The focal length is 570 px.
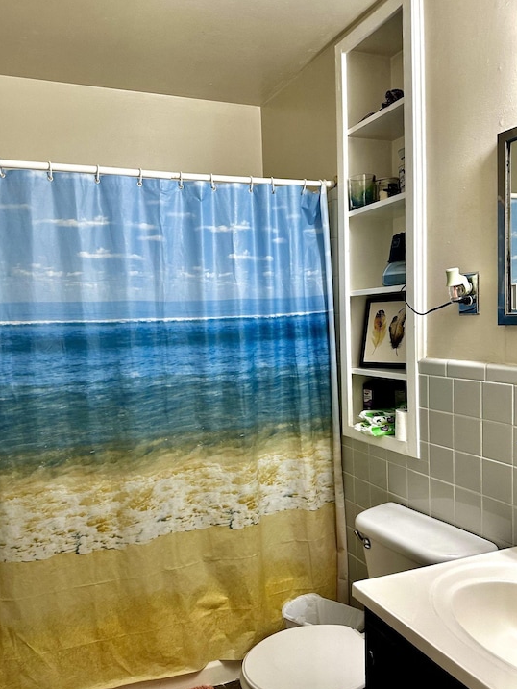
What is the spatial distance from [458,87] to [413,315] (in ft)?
2.14

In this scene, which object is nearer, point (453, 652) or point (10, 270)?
point (453, 652)

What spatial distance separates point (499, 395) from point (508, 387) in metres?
0.04

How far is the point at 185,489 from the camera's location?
206 centimetres

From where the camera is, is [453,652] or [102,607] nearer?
[453,652]

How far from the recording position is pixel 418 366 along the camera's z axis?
5.91 feet

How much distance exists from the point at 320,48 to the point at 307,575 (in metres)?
2.06

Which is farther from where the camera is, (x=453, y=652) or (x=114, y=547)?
(x=114, y=547)

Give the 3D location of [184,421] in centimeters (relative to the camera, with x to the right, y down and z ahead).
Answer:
(-27, 28, 206)

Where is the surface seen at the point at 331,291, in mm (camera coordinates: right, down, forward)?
(283, -206, 2256)

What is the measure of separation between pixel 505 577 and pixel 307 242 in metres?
1.37

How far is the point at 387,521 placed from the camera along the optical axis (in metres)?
1.76

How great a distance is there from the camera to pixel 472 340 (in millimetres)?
1623

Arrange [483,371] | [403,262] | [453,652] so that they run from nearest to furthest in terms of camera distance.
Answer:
[453,652] → [483,371] → [403,262]

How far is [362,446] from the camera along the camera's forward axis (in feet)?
7.06

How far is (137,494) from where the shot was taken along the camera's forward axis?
1.99m

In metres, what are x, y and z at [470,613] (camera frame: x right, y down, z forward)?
(0.46, 0.58, 1.24)

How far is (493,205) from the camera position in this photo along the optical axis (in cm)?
153

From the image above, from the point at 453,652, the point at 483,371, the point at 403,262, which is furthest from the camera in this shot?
the point at 403,262

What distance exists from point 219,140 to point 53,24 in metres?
0.94

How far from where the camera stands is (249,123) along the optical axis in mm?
2821

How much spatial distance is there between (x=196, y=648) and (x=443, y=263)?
1616mm

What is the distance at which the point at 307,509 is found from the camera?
2247mm
